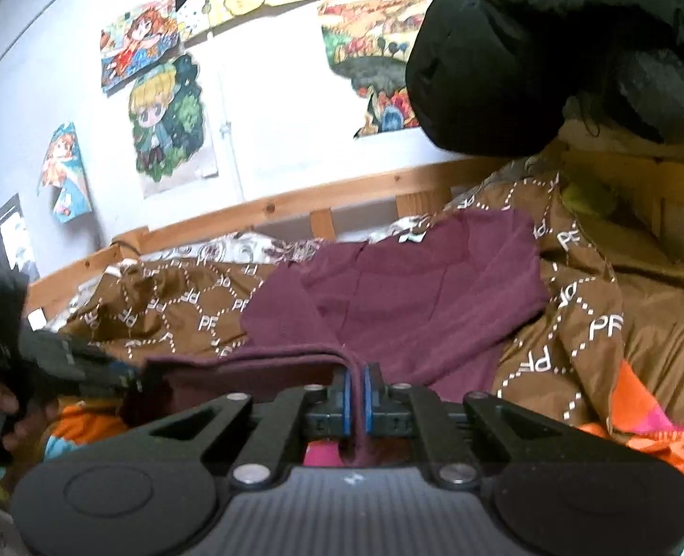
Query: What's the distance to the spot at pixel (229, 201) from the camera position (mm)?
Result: 828 mm
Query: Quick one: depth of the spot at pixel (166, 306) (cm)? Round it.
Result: 56 cm
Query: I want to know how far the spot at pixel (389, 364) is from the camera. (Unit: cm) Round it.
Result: 37 cm
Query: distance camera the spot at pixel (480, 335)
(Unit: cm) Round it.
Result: 32 cm
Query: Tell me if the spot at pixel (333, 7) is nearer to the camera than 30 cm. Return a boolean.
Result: False
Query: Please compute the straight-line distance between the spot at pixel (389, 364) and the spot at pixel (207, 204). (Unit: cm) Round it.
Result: 67 cm
